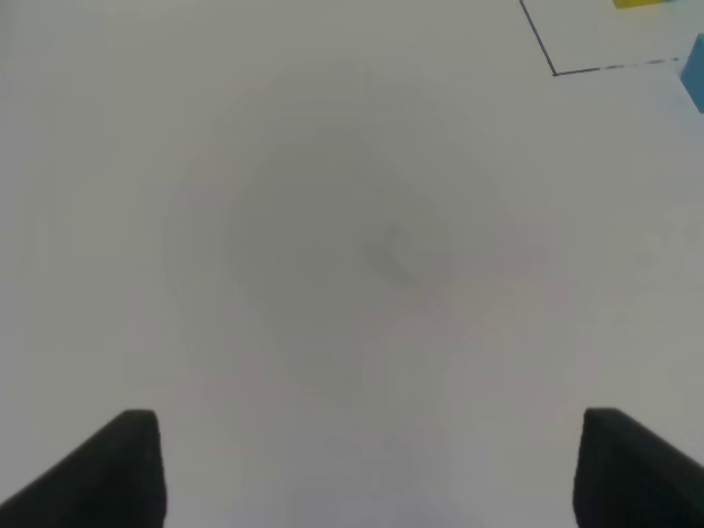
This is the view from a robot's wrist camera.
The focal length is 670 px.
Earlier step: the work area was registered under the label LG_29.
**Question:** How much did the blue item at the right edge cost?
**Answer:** Can't tell from the photo.

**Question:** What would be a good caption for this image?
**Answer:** Gripper above a nearly empty pale surface

**Question:** What depth does the camera see the table at 331,221 at?
**Answer:** 17.4 in

**Question:** Does the surface at 404,465 appear deeper in the image than the surface at 540,286? (Y/N)
**Answer:** N

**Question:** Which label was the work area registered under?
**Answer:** The work area was registered under the label LG_29.

**Question:** What is the distance between the table at 331,221 and the surface at 98,323, measured point to point?
**Answer:** 6.2 in

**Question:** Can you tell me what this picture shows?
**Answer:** A mostly bare, pale surface is seen between two dark gripper fingers, with thin dark lines and bits of a yellow and a blue object near the upper right.

